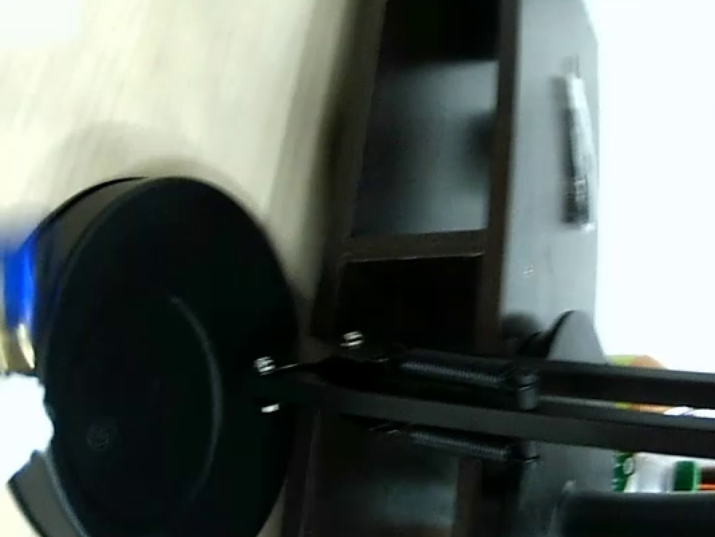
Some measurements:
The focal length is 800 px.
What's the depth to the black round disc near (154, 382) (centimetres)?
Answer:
The camera is 29.2 centimetres from the black round disc near (154, 382).
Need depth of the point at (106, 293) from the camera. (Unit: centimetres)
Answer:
About 26.9 centimetres.
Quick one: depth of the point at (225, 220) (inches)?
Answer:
11.9 inches or so.
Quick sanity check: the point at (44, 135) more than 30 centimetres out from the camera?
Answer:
nope
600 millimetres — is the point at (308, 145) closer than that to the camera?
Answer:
yep
